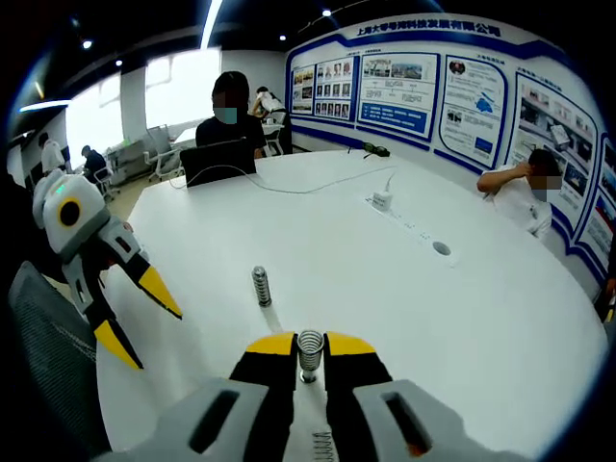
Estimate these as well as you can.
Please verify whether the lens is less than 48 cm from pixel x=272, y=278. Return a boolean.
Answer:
true
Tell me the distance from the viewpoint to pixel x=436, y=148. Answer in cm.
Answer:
165.6
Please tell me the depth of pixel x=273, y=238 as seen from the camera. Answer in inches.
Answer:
13.2
